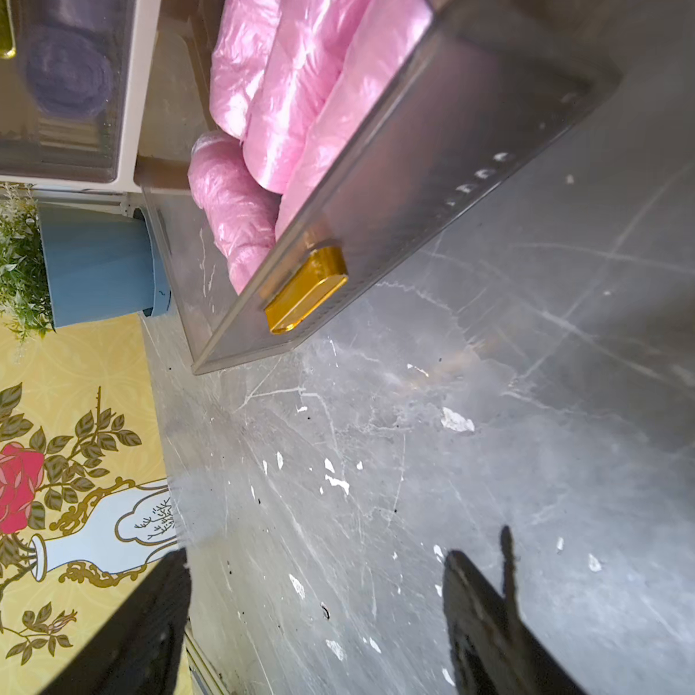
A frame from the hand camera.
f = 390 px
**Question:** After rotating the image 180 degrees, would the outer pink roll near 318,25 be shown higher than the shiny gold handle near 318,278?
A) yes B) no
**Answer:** B)

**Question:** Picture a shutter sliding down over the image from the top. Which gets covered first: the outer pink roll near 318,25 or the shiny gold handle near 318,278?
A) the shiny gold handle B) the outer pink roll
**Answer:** B)

